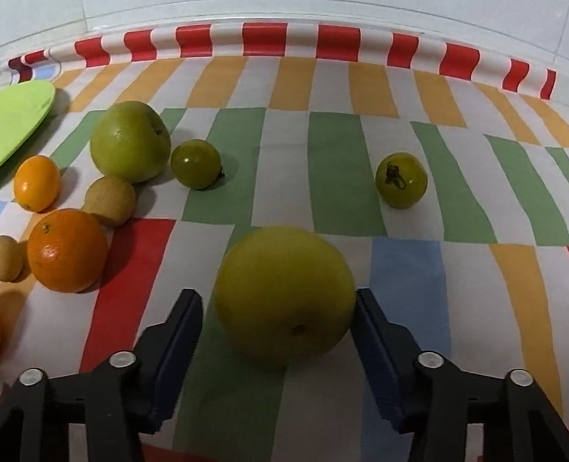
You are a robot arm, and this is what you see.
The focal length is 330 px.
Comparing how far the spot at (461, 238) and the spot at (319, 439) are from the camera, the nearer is the spot at (319, 439).
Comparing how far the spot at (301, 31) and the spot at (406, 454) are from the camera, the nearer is the spot at (406, 454).
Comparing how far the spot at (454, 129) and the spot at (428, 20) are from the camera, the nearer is the spot at (454, 129).
